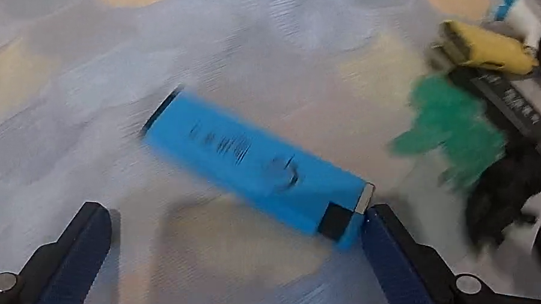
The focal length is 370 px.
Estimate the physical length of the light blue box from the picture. 81 millimetres
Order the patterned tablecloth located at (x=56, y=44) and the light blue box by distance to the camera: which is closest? the light blue box
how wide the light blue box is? 24 millimetres
